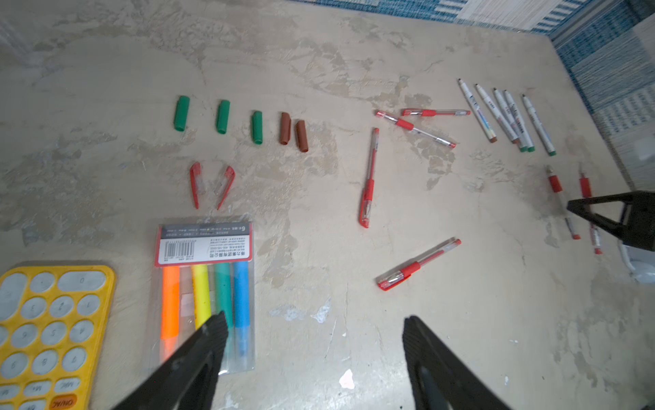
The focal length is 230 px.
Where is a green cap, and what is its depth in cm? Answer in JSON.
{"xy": [223, 107], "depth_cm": 29.4}
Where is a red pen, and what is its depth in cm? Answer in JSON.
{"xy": [367, 195], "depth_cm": 31.3}
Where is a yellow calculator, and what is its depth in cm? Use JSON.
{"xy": [55, 301], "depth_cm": 19.8}
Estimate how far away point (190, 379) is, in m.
0.070
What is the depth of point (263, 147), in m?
0.301
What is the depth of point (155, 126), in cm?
27.4
